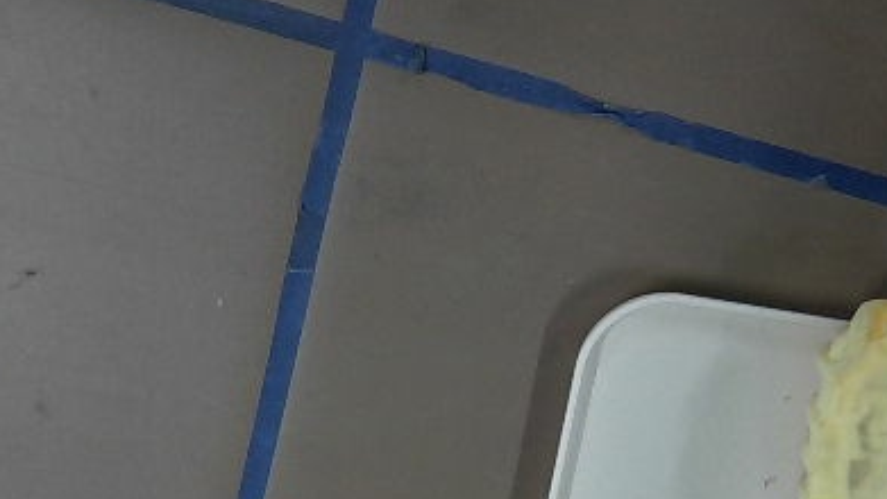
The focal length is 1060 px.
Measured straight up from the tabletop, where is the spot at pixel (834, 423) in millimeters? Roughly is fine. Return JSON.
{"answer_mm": 42}

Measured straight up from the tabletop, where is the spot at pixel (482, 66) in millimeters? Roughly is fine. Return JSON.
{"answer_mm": 0}

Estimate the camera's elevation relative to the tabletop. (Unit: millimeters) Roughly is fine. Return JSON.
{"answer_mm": 382}

